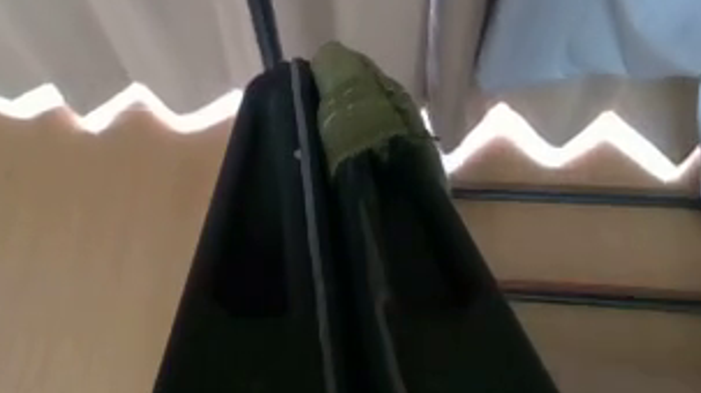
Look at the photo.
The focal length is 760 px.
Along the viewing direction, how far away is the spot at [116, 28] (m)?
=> Around 1.18 metres.
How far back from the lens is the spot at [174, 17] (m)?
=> Close to 1.08 metres.
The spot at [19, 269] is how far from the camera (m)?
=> Close to 1.30 metres.
